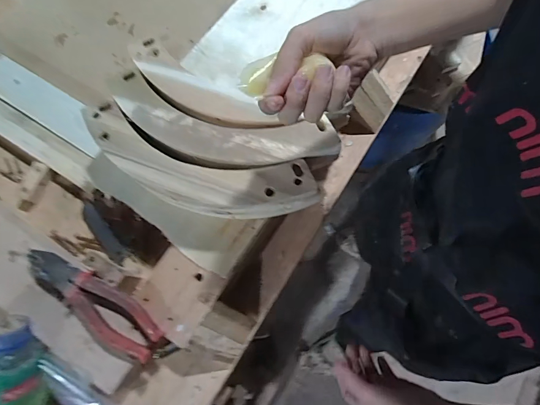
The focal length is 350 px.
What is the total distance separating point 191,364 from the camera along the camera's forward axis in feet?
1.43

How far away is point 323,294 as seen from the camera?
1.23m

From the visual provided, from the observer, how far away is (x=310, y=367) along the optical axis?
1129 millimetres

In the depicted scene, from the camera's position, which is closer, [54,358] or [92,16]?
[54,358]

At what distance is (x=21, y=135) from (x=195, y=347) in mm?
384

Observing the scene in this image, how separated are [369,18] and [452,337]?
0.32 m

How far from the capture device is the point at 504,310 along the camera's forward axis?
0.28 m

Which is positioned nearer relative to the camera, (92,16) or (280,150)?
(280,150)

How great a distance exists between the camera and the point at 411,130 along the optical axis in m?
0.95

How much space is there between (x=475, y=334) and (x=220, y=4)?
0.61 meters

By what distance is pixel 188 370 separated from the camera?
17.14 inches

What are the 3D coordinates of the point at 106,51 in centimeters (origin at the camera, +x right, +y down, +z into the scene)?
(-26.3, -24.6, 57.4)

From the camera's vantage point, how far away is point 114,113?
0.42 metres

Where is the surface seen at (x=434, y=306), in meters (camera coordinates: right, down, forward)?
(0.179, 0.113, 0.368)

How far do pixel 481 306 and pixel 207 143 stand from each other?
1.048ft

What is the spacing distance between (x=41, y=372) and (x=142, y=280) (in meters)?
0.13

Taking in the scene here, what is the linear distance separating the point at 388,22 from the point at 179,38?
1.332 ft

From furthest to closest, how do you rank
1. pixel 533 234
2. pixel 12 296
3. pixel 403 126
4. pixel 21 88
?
1. pixel 403 126
2. pixel 21 88
3. pixel 12 296
4. pixel 533 234

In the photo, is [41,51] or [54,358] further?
[41,51]

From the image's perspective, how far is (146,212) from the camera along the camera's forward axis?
445 mm

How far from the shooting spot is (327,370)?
3.681ft

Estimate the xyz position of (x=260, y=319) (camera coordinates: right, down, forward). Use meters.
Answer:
(-0.011, 0.144, 0.439)

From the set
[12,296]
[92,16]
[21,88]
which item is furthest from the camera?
[92,16]
